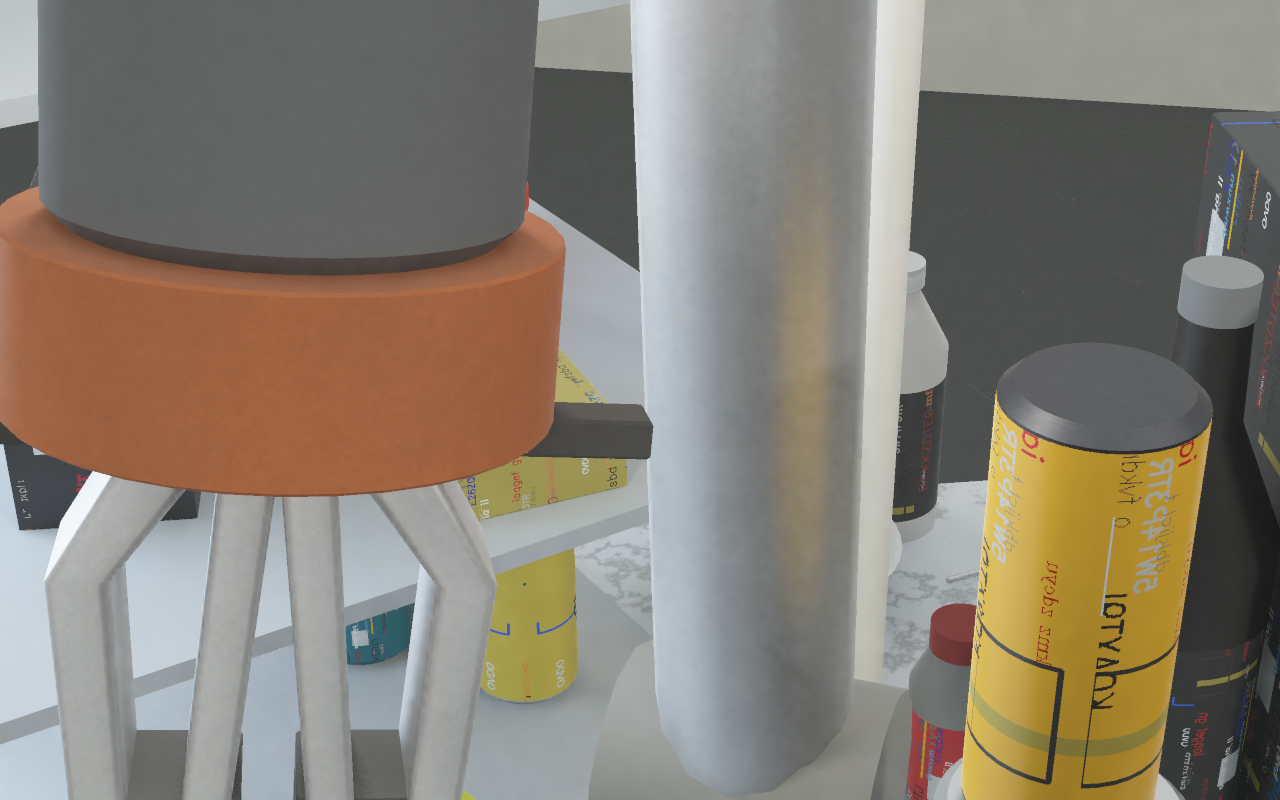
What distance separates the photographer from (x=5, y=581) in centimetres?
72.7

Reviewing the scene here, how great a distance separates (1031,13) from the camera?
3879mm

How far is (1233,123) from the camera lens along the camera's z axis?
877 mm

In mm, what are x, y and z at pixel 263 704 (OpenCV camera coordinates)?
(-191, 154, 1002)

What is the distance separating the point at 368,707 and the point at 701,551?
0.461 m

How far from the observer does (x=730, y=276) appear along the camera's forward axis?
52.5 cm

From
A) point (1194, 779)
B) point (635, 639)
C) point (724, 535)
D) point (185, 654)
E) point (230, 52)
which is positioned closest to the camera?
point (230, 52)

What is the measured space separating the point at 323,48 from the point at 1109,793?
35.9cm

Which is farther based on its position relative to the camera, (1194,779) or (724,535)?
(1194,779)

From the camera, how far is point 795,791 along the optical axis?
62.3 cm

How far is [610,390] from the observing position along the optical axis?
2.795 feet

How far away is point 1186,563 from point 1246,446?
0.980ft

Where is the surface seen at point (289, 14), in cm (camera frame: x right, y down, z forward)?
(-4.2, -4.6, 23.8)

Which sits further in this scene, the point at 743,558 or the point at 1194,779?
the point at 1194,779

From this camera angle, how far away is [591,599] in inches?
42.58

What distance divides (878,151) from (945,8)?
10.719 ft

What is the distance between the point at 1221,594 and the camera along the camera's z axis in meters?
0.784
